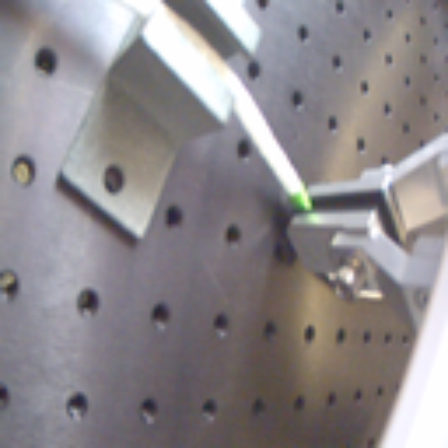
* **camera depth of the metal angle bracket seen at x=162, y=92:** 0.097 metres
